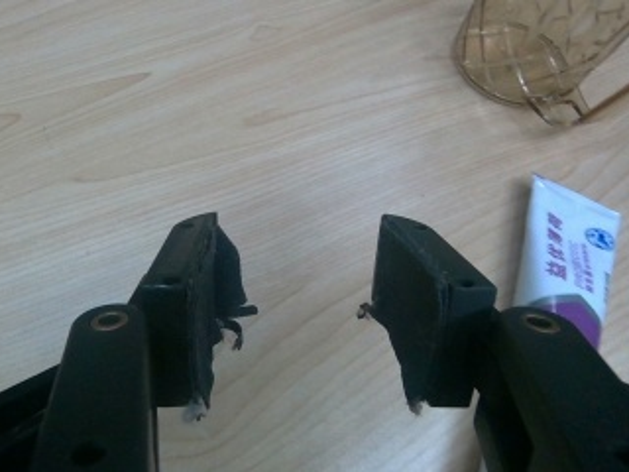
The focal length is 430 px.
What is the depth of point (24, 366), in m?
0.173
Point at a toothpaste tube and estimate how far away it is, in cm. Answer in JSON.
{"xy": [567, 260], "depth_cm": 18.3}
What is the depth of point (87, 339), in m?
0.067
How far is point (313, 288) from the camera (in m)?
0.191
